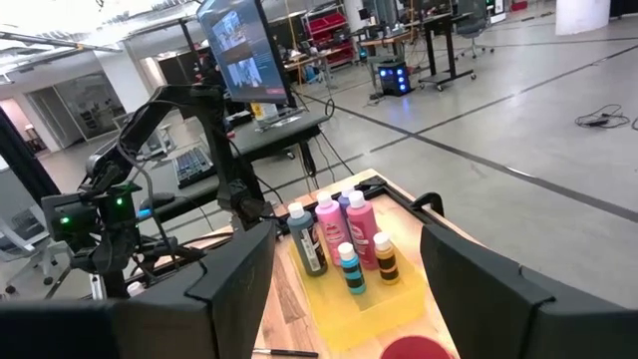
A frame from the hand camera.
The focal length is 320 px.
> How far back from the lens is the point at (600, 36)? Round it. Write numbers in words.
four hundred ninety-one centimetres
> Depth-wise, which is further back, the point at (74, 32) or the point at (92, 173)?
the point at (74, 32)
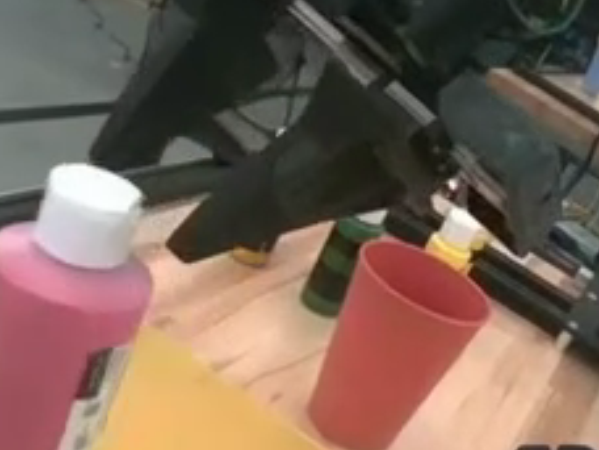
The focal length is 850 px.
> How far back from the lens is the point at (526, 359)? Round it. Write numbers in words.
seventy centimetres
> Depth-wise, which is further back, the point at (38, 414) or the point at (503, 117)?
the point at (38, 414)
